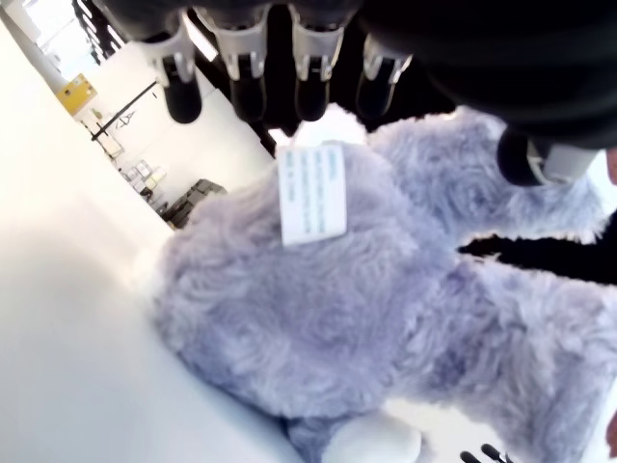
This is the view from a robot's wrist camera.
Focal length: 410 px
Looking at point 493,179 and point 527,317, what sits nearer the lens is point 527,317.
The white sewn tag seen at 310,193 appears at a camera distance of one hundred eight millimetres.
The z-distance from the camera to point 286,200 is one hundred seven millimetres.
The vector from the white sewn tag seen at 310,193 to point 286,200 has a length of seven millimetres.
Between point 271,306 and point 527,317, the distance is sixty-nine millimetres.
